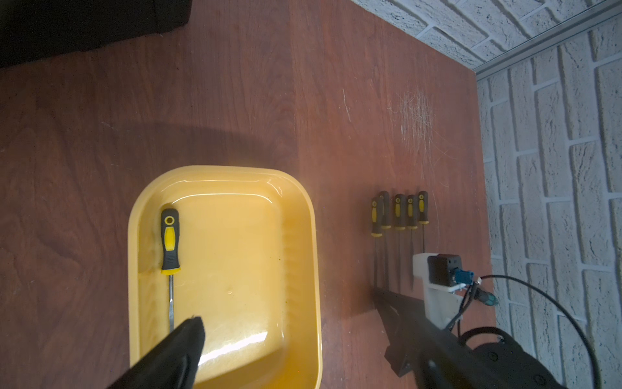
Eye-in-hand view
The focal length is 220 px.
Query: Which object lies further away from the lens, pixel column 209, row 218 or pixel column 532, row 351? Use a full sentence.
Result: As for pixel column 209, row 218 and pixel column 532, row 351, the farther away is pixel column 532, row 351.
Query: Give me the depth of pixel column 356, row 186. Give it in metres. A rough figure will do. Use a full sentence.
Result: Along the camera's viewing axis, pixel column 356, row 186 is 0.37 m out.
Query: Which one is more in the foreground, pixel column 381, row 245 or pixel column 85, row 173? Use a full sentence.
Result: Weighing pixel column 381, row 245 against pixel column 85, row 173 for camera distance, the nearer is pixel column 85, row 173.
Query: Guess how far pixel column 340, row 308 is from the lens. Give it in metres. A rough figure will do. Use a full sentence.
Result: Pixel column 340, row 308 sits 0.34 m from the camera.
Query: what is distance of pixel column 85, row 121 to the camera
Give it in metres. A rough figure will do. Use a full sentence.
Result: The distance between the lens and pixel column 85, row 121 is 0.21 m.
